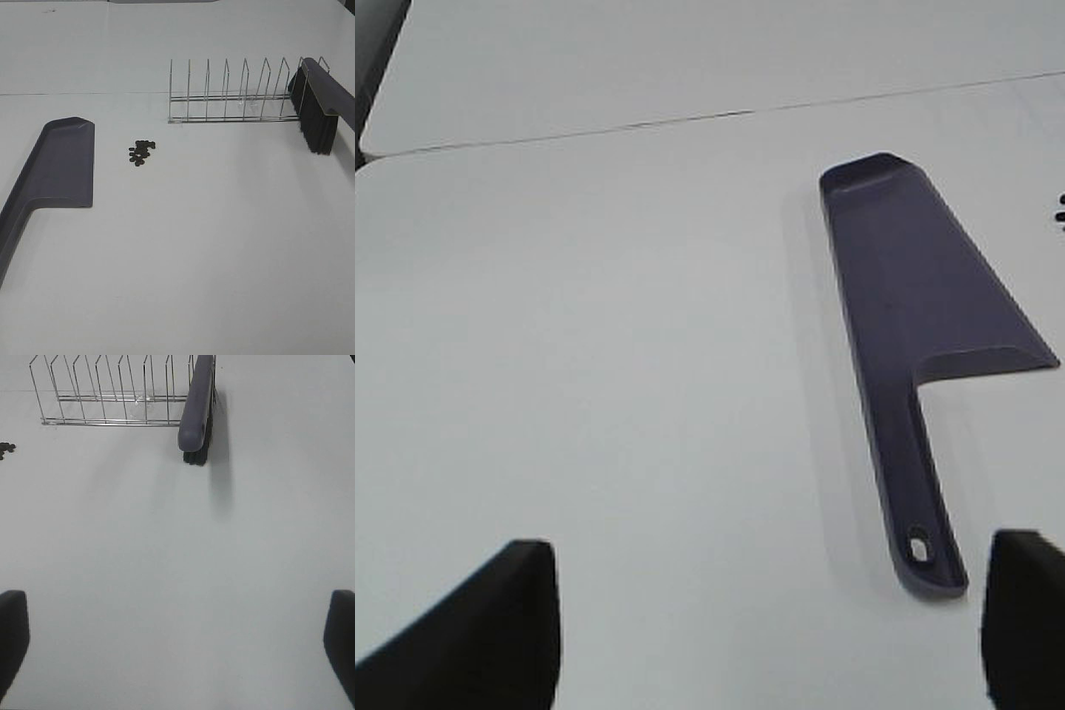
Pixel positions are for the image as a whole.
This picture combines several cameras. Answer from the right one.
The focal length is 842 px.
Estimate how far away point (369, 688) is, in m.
0.080
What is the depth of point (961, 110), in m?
0.649
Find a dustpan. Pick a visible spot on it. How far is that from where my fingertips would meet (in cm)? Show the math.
Where the fingertips would meet: pixel (765, 595), depth: about 12.1 cm
Dustpan: pixel (930, 300), depth: about 51.4 cm
Ahead = object depth - fingertip depth = 51.4 - 12.1 = 39.3 cm
Right of the fingertips: about 10.0 cm
Down from the fingertips: about -7.6 cm
Distance = sqrt(ahead^2 + right^2 + down^2) = sqrt(39.3^2 + 10.0^2 + (-7.6)^2) = 41.3 cm
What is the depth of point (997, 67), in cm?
68.6
